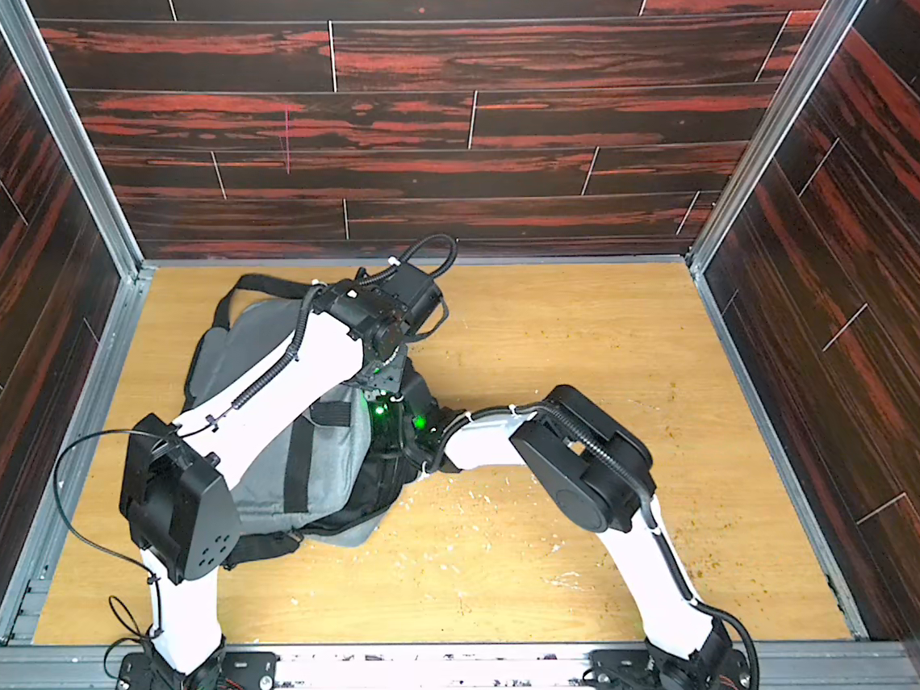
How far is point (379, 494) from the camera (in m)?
0.886
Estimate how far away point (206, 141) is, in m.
1.016
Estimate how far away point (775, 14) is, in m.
0.871
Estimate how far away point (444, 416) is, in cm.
82.9
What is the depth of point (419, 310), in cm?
66.9
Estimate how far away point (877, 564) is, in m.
0.818
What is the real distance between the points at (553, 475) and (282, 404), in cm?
27.0
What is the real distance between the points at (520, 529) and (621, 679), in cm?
21.8
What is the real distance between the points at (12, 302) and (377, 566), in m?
0.660
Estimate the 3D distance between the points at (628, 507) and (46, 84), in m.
1.008
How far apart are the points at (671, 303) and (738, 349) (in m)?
0.147
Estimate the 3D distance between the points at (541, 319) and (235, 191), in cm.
62.9
